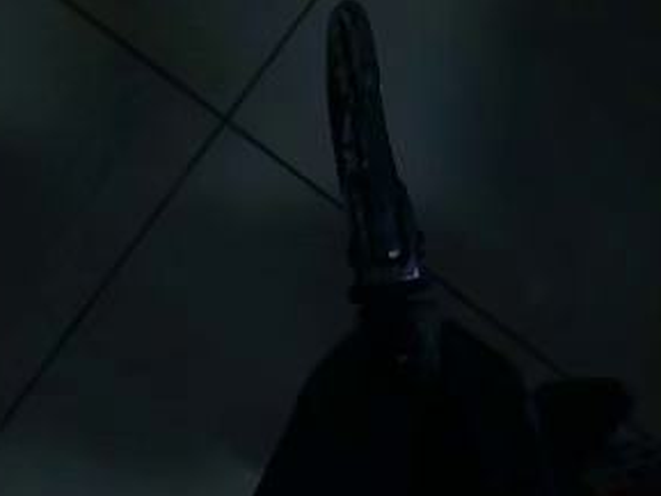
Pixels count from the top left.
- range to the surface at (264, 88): 0.585 meters.
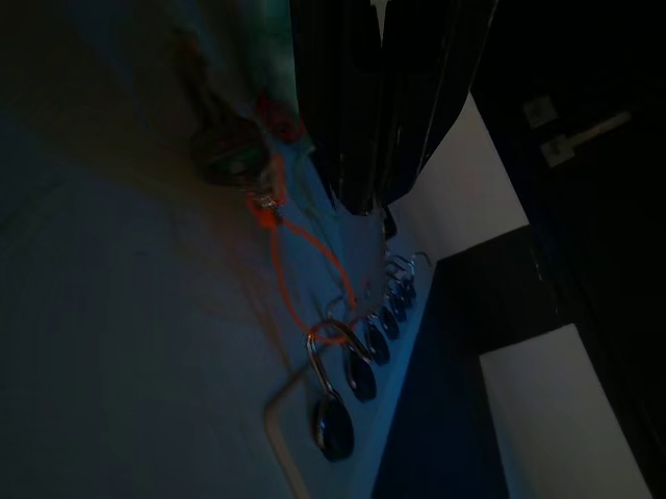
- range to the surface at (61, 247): 0.068 meters.
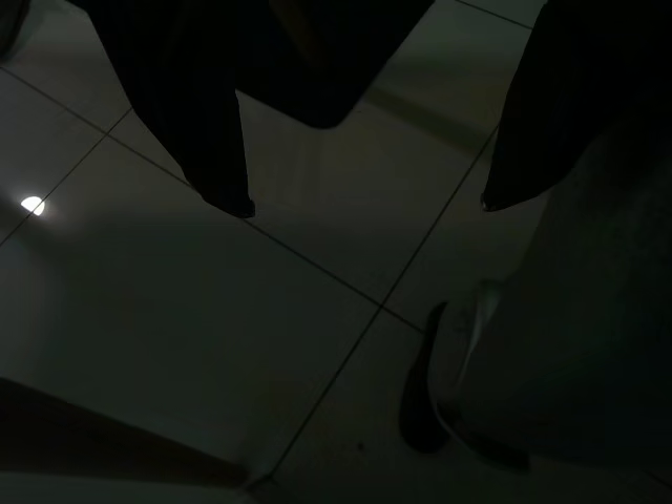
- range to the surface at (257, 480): 0.528 meters.
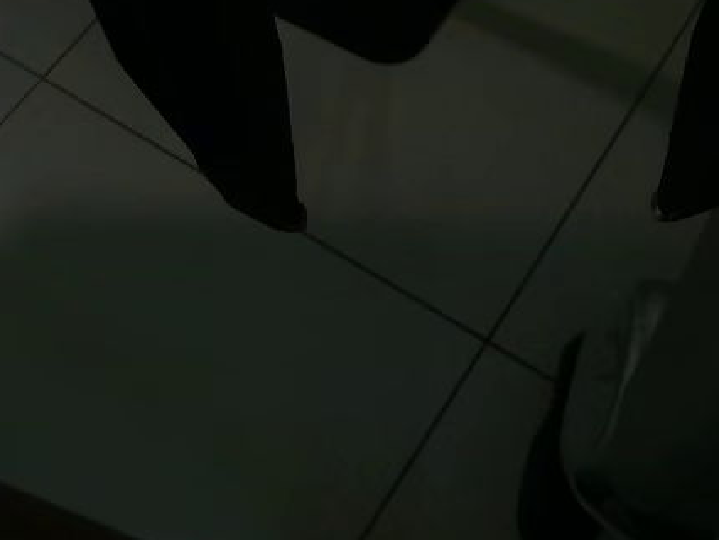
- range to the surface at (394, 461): 0.570 meters.
